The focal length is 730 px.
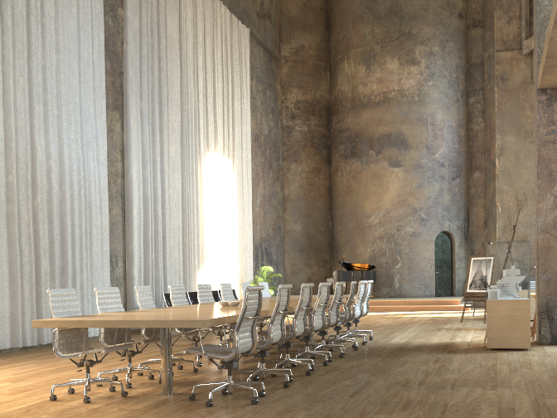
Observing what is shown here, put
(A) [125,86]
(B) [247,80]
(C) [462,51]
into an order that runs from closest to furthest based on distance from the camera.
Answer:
(A) [125,86] → (B) [247,80] → (C) [462,51]

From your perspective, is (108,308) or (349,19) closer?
(108,308)

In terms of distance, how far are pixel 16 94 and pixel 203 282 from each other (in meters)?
7.89

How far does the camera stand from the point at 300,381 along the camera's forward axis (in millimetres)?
7490

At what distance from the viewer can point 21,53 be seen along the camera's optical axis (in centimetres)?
1203

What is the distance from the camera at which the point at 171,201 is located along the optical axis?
1698 centimetres

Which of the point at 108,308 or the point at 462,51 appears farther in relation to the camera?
the point at 462,51

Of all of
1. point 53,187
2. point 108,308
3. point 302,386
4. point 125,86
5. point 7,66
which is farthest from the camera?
point 125,86

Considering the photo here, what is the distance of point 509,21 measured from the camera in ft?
60.0

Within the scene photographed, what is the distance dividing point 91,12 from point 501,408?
11275 mm

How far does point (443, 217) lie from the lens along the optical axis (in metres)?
25.2

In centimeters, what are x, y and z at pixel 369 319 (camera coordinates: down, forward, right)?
(278, 1813, 229)

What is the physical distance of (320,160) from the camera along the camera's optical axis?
2727cm

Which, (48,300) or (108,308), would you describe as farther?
(48,300)

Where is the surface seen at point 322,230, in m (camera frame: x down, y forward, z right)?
(0.80, 27.05, 1.62)

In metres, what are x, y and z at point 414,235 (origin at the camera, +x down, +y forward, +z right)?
(0.93, 24.88, 4.66)

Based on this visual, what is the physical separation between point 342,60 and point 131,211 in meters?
13.8

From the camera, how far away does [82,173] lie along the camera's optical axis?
1344 cm

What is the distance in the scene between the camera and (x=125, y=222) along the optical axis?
15.2m

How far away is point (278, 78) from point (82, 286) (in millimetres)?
15148

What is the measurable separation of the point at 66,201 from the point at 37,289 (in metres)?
1.66

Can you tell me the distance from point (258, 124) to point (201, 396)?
18011mm

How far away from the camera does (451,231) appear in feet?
82.9
